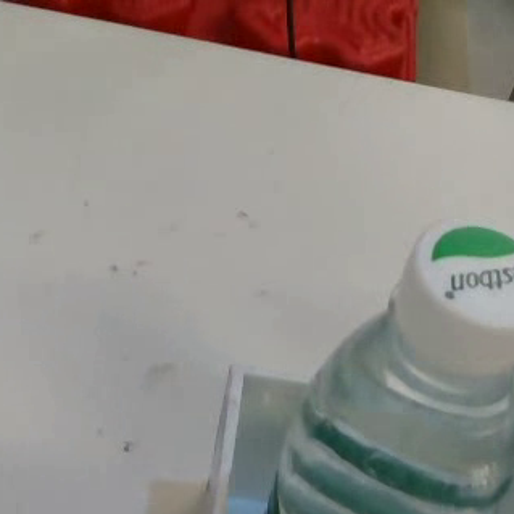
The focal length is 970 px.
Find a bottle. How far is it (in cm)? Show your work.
Pixel: (398, 460)
Edge pixels: (309, 387), (509, 480)
Size in pixels = √((509 − 309)² + (480 − 387)²) = 221 px
Physical size ≈ 5.5 cm
Distance from the camera = focal length × physical size ÷ size in pixels = 970 × 5.5 ÷ 221 = 24.1 cm
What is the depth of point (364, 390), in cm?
22.5
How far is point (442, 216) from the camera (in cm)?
49.9
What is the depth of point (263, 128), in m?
0.509
